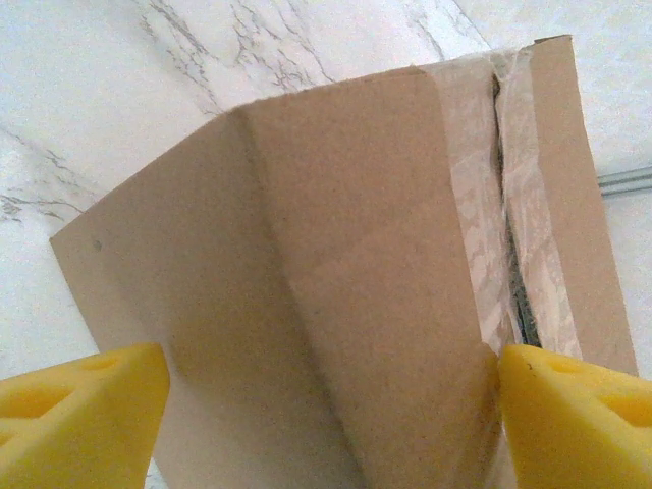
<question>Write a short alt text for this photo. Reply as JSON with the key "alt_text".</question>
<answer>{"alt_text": "Yellow gripper fingers in front of a taped brown cardboard box on a white marble-patterned surface"}</answer>
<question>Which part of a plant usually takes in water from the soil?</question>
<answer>The roots</answer>
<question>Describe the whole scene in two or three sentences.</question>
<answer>A brown cardboard box with clear tape along a slit sits on a pale surface with grey marble-like veins. Two yellow gripper fingers reach in from the lower left and lower right of the view.</answer>
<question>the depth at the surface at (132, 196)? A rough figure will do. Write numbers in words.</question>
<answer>Four inches.</answer>
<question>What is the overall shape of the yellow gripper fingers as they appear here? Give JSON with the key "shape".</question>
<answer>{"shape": "wedge-like, tapering to blunt tips"}</answer>
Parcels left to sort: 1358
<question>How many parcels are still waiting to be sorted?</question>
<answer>There are 1358 parcels left to sort.</answer>
